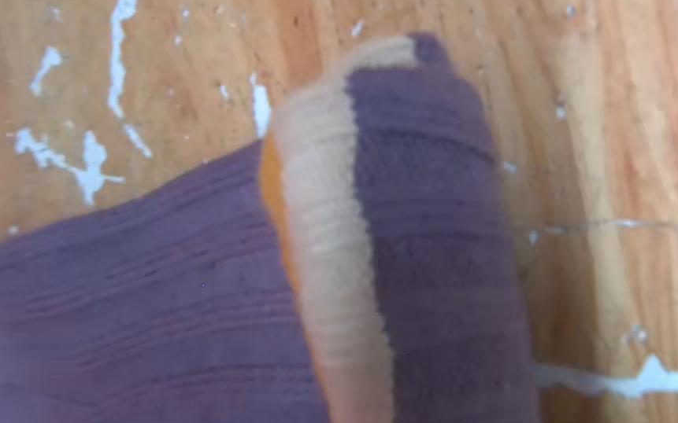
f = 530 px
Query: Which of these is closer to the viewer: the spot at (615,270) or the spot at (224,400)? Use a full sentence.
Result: Looking at the spot at (615,270) and the spot at (224,400), the camera sits closer to the spot at (615,270).
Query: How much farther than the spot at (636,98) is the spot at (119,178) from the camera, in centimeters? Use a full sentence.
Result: Relative to the spot at (636,98), the spot at (119,178) is further back by 7.3 cm.
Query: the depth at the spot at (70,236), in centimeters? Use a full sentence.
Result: The camera sees the spot at (70,236) at a depth of 15.1 cm.
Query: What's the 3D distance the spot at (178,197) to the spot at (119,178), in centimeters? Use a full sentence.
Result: Taking depth into account, the spot at (178,197) and the spot at (119,178) are 2.4 cm apart.
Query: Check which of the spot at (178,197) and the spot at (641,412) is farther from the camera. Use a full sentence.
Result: For the spot at (178,197) versus the spot at (641,412), the deeper object is the spot at (178,197).
